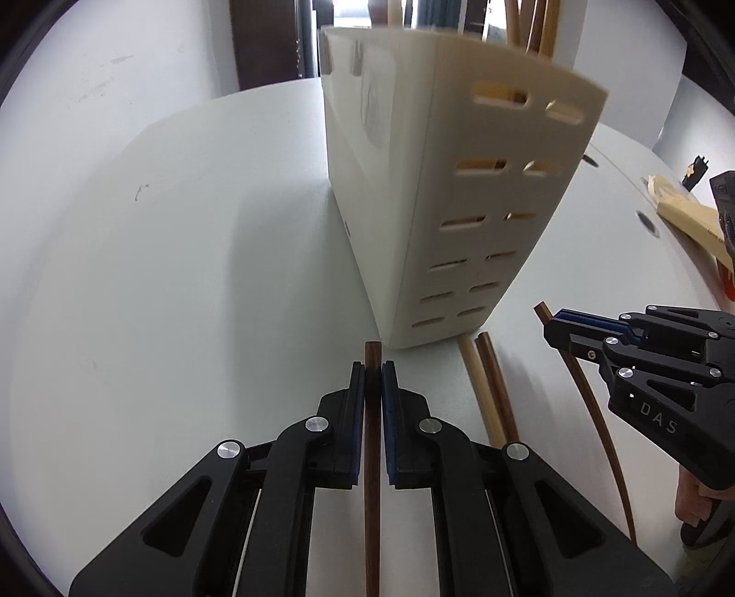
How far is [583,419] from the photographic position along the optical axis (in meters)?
0.143

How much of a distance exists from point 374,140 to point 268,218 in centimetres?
16.5

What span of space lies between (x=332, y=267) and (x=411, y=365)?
0.301 feet

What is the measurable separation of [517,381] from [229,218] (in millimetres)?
276

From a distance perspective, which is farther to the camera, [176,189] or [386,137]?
[176,189]

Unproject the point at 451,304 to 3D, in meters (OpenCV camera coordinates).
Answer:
(0.043, 0.000, 0.149)

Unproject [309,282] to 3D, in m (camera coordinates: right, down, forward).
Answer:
(-0.045, -0.015, 0.198)

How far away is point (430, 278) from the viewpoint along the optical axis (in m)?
0.128

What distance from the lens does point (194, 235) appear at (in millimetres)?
226

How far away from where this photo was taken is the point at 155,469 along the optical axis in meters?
0.116

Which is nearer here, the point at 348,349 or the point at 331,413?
the point at 331,413

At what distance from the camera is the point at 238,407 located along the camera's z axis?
14.7cm

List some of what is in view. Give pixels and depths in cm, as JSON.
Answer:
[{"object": "cream holder", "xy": [437, 221], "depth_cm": 9.9}, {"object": "dark brown chopstick", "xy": [372, 482], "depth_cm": 11.4}]

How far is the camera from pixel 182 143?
14.25 inches

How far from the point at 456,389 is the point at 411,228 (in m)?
0.104

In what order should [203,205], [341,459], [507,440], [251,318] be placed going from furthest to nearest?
[203,205] → [251,318] → [507,440] → [341,459]

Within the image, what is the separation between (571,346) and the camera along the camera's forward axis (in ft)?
0.388

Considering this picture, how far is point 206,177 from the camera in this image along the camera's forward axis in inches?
11.19
